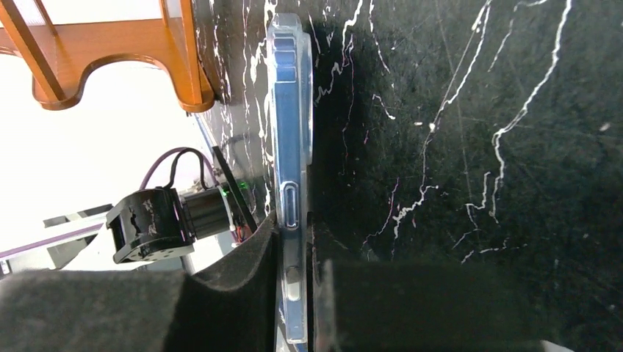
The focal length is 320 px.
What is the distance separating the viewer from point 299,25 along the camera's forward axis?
0.10 metres

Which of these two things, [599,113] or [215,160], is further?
[215,160]

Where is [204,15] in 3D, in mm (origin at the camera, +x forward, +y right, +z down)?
(313, -106, -163)

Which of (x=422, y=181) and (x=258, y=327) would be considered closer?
(x=258, y=327)

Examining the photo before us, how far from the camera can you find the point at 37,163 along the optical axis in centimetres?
63.0

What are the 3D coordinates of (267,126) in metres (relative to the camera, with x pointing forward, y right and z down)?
(0.229, -0.032, -0.038)

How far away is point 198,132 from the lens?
601 mm

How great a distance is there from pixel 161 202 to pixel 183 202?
30mm

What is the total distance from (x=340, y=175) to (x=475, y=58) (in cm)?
8.4

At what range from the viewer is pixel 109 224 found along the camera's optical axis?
0.39 m

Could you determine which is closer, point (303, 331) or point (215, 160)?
point (303, 331)

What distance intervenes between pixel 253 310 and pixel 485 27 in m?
0.08

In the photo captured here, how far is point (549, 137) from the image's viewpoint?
0.07 metres

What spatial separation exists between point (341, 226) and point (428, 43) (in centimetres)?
10.0

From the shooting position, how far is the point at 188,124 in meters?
0.68

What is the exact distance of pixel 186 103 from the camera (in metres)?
0.35

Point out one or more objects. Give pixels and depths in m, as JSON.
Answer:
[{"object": "cased phone", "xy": [292, 132], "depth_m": 0.101}]

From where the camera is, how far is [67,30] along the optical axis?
0.39 metres
